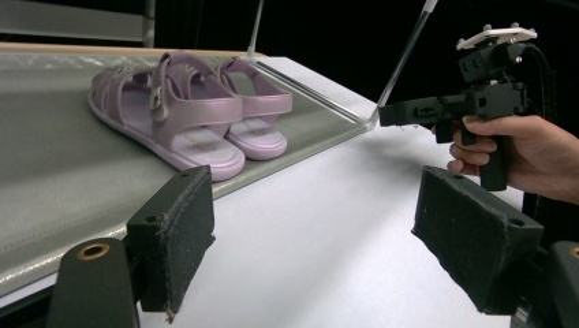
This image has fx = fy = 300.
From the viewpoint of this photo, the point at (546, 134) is 0.268 m away.
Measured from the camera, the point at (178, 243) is 0.073 m away.
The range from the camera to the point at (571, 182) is 0.286 m.
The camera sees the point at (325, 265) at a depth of 0.202 m.
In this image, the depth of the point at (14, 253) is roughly 0.144 m.
